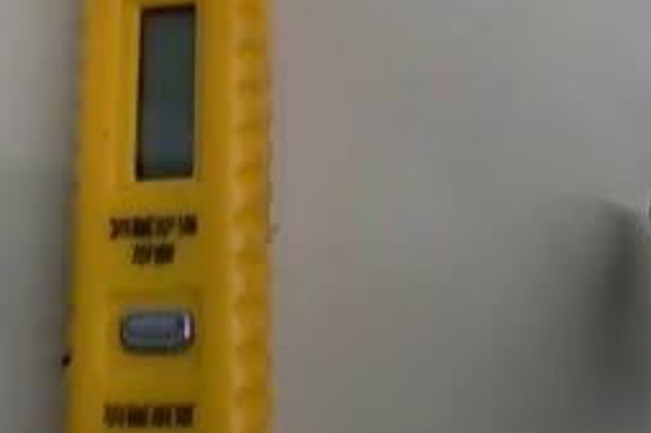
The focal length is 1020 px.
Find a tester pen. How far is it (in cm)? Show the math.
Pixel: (170, 106)
Opposite edges: (83, 88), (267, 88)
Size in the image = 267 - 83 = 184 px
Actual size ≈ 1.8 cm
Depth = focal length · actual size / size in the image = 1020 · 1.8 / 184 = 10.0 cm
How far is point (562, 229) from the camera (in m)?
0.106
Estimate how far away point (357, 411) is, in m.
0.100
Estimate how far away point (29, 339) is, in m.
0.099
